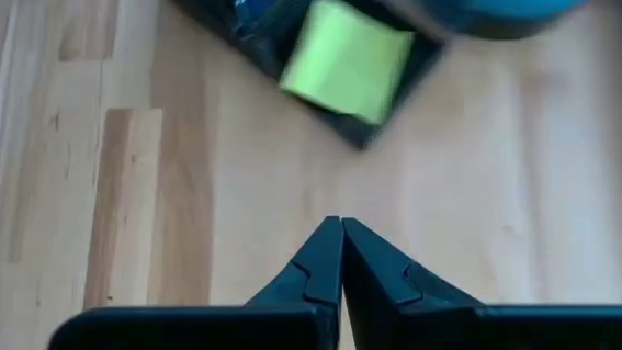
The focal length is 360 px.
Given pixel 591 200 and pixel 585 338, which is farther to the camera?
pixel 591 200

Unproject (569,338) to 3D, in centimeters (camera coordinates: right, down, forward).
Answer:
(2.5, 1.6, 3.5)

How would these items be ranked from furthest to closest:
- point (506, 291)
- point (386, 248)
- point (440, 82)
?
point (440, 82)
point (506, 291)
point (386, 248)

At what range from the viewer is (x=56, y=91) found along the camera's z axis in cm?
27.0

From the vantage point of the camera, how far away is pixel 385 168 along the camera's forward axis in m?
0.258

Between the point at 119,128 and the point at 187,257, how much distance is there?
11.0 centimetres

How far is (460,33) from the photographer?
275mm

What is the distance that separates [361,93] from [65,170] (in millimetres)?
225

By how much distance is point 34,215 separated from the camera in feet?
0.832

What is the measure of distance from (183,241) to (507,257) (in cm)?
22.6

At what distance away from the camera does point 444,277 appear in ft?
0.803

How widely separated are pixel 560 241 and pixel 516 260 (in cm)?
3.5

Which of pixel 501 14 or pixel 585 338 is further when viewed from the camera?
pixel 501 14

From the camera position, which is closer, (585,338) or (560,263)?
(585,338)

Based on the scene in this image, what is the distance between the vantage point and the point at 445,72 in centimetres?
27.2

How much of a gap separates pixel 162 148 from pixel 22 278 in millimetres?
130

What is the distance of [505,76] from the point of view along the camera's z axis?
27.1cm

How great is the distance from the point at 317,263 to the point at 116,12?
300 millimetres

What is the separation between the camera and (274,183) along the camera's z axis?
0.257 meters

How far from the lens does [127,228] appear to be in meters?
0.252

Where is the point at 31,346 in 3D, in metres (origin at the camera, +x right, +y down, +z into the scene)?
(-0.188, 0.115, 0.238)

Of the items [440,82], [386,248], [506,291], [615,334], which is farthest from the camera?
[440,82]

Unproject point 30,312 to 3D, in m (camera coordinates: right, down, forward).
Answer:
(-0.192, 0.094, 0.242)
